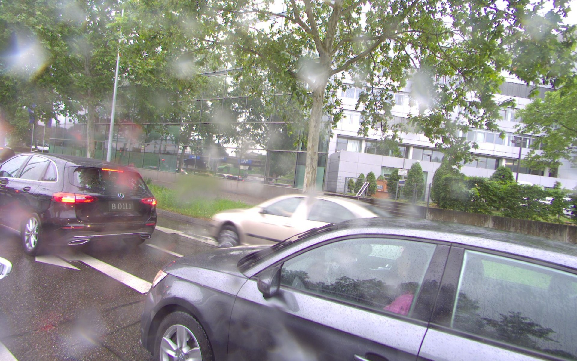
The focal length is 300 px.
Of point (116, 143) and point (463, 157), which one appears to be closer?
point (463, 157)

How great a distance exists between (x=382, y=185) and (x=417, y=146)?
53.6 ft

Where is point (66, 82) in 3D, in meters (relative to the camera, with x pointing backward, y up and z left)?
(-16.14, 5.54, 12.13)

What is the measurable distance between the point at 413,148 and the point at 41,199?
46.7 m

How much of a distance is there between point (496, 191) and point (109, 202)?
54.8 ft

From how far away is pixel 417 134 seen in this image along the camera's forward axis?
8.32 metres

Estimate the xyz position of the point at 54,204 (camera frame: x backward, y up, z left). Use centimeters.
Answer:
(-438, -22, 347)

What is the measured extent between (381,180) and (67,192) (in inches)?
1228

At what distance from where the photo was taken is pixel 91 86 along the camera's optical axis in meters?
15.9

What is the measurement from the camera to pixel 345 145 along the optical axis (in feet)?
161

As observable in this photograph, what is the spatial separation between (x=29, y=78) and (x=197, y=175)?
12408 millimetres

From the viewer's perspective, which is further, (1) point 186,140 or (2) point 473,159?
(1) point 186,140

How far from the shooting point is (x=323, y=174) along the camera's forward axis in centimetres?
1952

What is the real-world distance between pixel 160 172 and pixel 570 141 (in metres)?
34.4

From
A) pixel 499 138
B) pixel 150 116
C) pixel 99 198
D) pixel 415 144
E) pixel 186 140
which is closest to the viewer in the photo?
pixel 99 198

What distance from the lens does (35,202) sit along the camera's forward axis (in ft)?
14.0

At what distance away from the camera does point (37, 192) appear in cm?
441

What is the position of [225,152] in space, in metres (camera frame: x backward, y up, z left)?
(-24.11, 2.77, 5.23)

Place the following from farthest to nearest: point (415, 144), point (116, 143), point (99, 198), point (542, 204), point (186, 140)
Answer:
point (415, 144) > point (186, 140) > point (116, 143) > point (542, 204) > point (99, 198)

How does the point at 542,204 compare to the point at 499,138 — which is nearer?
the point at 499,138

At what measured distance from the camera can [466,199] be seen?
15361mm

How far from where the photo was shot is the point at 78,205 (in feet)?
14.6

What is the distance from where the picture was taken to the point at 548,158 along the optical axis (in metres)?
24.7
